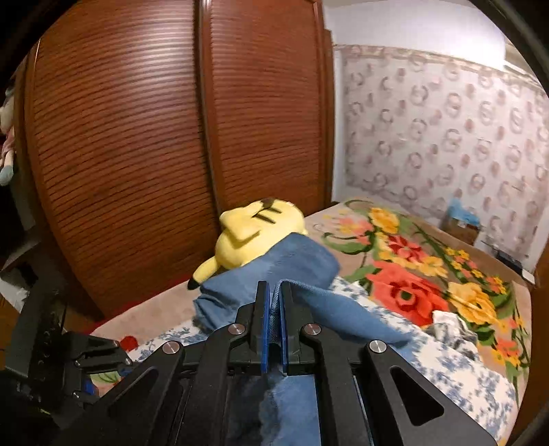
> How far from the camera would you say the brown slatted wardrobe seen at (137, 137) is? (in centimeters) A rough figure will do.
53 cm.
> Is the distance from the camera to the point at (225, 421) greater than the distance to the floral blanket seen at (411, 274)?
No.
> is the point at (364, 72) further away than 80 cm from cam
Yes.
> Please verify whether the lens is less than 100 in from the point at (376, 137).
Yes.
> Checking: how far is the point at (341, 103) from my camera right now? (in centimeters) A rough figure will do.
168 cm.
